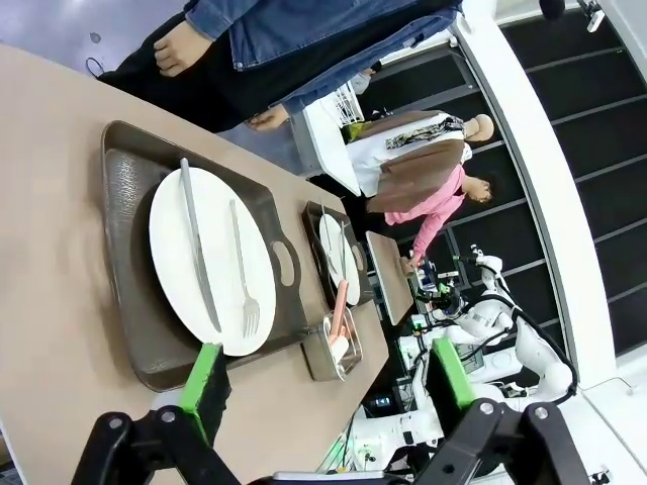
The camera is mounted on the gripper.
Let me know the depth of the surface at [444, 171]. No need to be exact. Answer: Approximately 7 feet.
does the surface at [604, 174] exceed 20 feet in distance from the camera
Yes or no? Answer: No.
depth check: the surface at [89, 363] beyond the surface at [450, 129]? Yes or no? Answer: No.
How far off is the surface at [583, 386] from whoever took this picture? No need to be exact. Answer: Approximately 12 feet.
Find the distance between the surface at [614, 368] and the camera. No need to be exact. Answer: Approximately 11 feet.
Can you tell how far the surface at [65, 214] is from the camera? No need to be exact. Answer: Approximately 1 foot.
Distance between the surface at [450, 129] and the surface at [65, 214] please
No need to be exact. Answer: Approximately 7 feet.
